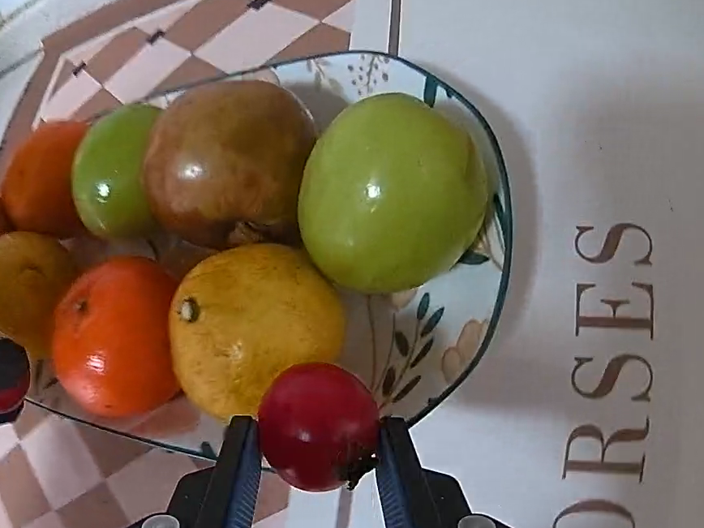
the red fruit est. width: 2.9 centimetres
the red fruit depth (from camera): 11.1 centimetres
